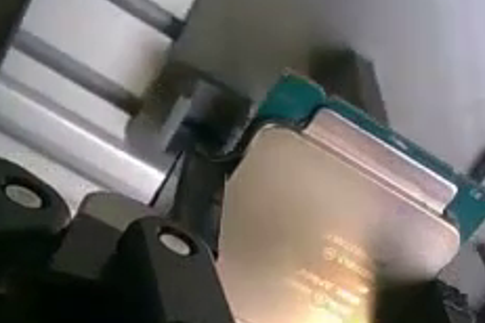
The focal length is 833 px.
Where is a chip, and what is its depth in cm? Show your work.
Location: (345, 221)
Edges: (227, 169), (409, 282)
Size in the image = √((409 − 227)² + (282 − 169)²) = 214 px
True size ≈ 3.6 cm
Depth = focal length × true size / size in the image = 833 × 3.6 / 214 = 14.0 cm
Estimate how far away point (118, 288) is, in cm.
10.4
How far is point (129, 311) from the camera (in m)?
0.100
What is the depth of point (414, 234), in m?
0.138
